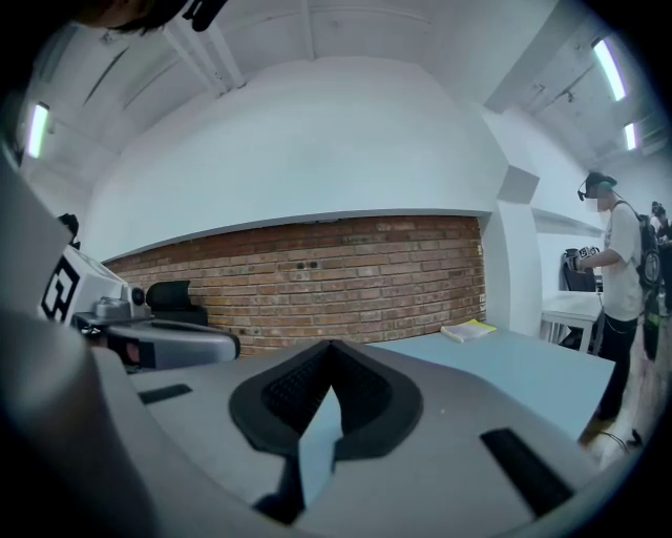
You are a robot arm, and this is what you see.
Depth estimate for the point at (287, 177), please.
[A] 1445 millimetres [B] 722 millimetres
Answer: [B] 722 millimetres
the depth at the point at (439, 352)?
[A] 1246 millimetres [B] 575 millimetres
Answer: [B] 575 millimetres
Determine whether the point at (292, 297) is located at a distance greater than 300 millimetres from the camera.
[A] No [B] Yes
Answer: [B] Yes
